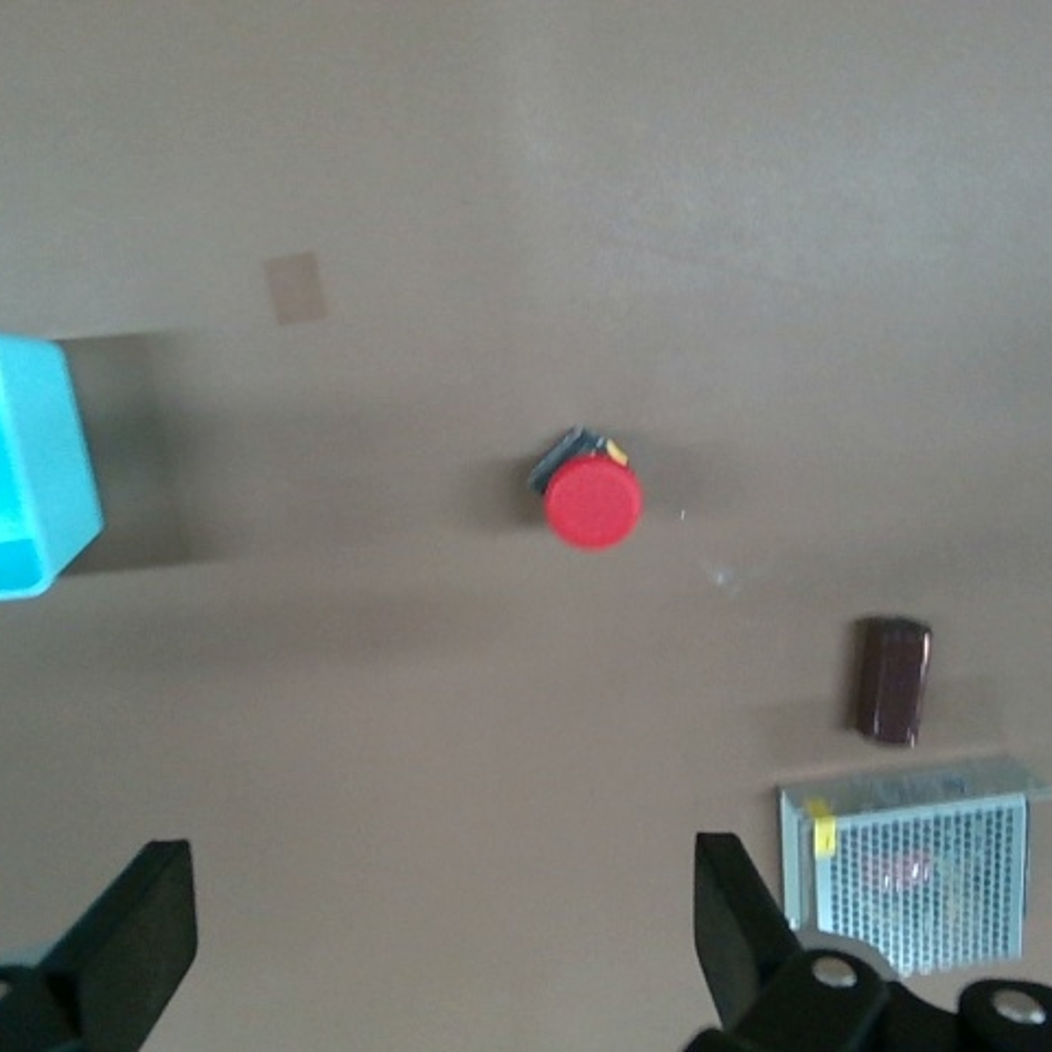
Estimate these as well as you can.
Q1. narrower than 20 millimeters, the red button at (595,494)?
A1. no

